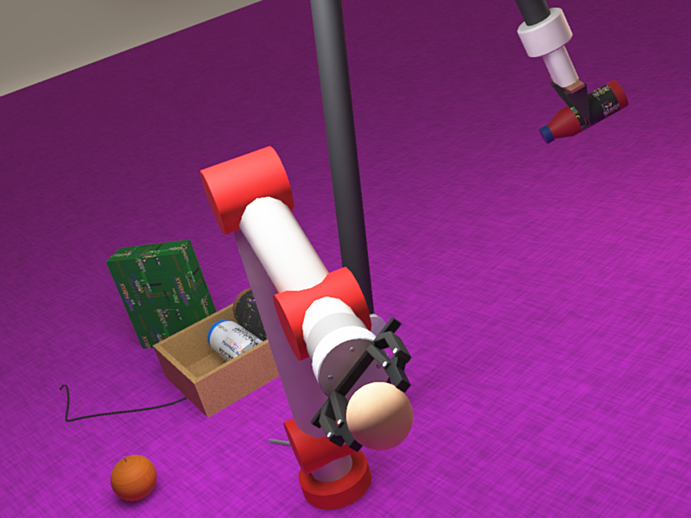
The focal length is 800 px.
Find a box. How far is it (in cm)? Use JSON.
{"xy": [161, 288], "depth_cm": 160.1}
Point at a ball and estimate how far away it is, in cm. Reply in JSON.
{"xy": [379, 416], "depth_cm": 65.6}
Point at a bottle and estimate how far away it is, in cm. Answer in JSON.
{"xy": [598, 111], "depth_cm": 129.4}
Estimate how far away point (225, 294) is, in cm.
182.9
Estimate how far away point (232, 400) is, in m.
1.426
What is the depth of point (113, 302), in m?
1.942
